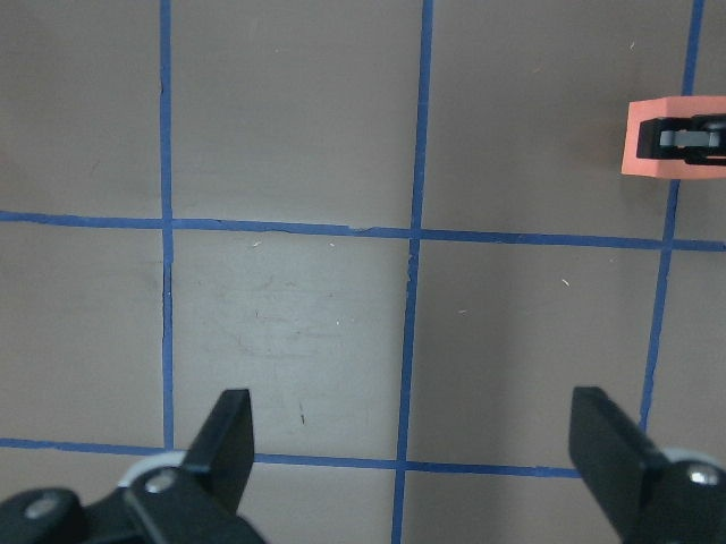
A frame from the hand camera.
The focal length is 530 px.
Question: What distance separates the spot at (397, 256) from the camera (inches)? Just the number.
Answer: 20.1

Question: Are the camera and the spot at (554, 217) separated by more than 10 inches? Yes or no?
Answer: Yes

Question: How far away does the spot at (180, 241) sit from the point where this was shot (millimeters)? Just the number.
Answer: 513

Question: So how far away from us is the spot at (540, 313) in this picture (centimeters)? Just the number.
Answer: 51.6

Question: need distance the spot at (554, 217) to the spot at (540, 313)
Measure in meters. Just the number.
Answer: 0.094

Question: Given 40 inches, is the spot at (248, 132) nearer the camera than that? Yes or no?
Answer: Yes

